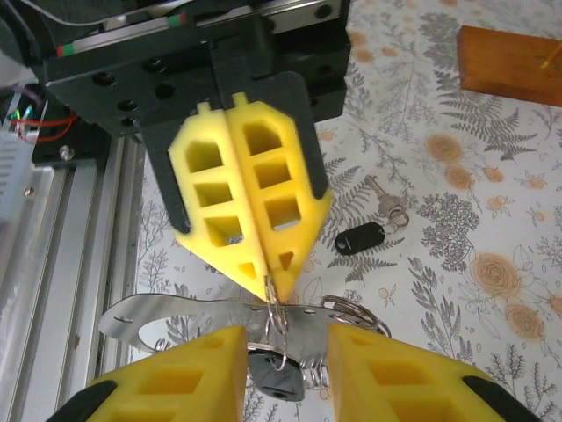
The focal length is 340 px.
How wide should I open the fingers to get around the black key tag at 365,236? I need it in inches. Answer in JSON.
Answer:
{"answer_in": 0.8}
I need the length of the black key tag at 365,236. I need it in inches. Answer in JSON.
Answer:
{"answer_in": 1.9}
